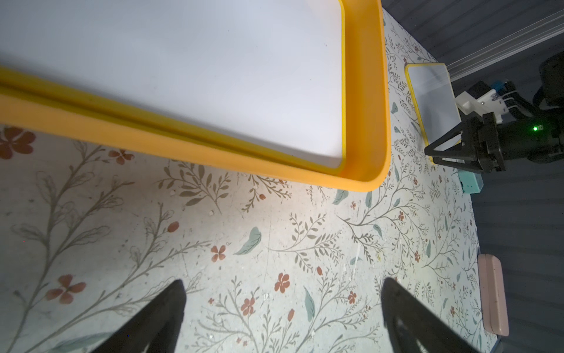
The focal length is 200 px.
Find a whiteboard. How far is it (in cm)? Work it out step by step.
Location: (232, 66)
Opposite edges: (63, 83), (341, 83)
Size in pixels = 341 − 63 = 278 px
Physical size ≈ 21.2 cm
Distance = focal length × physical size / size in pixels = 200 × 21.2 / 278 = 15.3 cm
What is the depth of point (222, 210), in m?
0.163
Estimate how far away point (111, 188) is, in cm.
12.5
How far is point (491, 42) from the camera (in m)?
0.546
